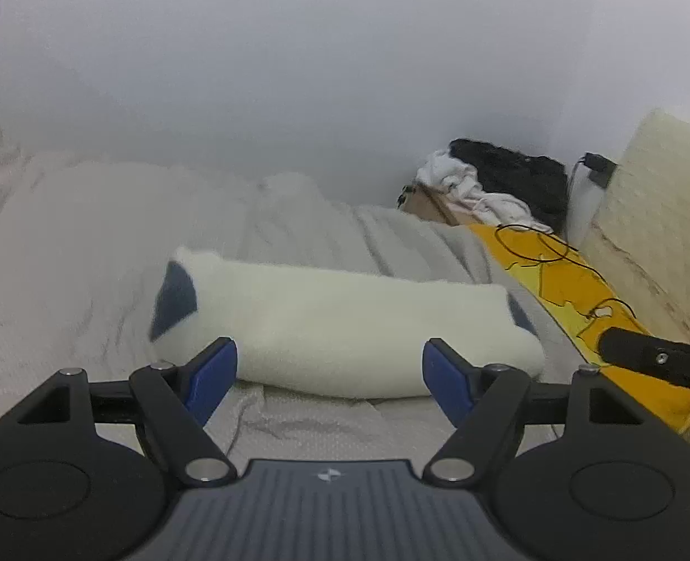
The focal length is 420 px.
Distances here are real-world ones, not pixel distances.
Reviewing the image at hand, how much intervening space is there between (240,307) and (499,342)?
370 mm

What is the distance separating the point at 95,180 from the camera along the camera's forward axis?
2.466 ft

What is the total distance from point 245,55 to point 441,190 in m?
0.740

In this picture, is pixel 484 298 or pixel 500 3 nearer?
pixel 484 298

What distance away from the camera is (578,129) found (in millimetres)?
1205

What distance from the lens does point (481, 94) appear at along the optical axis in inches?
49.23

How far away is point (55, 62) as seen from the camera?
987 millimetres

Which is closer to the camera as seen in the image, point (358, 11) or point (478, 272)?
point (478, 272)

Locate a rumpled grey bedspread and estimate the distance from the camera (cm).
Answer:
(53, 245), 54.6 cm

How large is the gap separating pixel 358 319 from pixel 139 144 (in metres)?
1.089

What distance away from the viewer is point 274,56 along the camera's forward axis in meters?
1.143

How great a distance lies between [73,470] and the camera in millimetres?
54

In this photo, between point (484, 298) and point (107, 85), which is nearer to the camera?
point (484, 298)

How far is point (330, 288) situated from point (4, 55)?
4.649 ft

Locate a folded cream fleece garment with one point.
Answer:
(360,328)

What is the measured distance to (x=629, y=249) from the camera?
82.3cm

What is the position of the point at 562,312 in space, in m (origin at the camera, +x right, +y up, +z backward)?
(0.422, -0.068, -0.737)

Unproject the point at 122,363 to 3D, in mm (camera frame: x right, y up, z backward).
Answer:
(-250, -98, -421)

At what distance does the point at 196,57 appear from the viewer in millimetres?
1103
